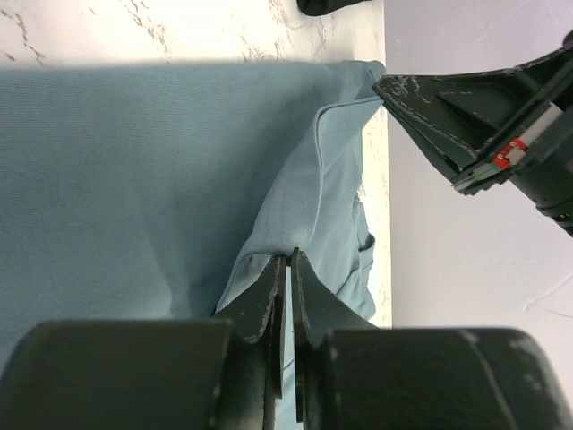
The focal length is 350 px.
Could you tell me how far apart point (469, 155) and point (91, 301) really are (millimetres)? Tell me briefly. The distance is about 208 millimetres.
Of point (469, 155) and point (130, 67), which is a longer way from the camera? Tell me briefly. Point (469, 155) is the more distant one.
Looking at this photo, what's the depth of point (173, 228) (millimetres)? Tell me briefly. Maybe 163 millimetres.
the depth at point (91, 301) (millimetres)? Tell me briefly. Approximately 132 millimetres.
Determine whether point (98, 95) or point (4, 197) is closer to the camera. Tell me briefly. Point (4, 197), it seems.
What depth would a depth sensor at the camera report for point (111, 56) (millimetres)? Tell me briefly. It's about 132 millimetres away.
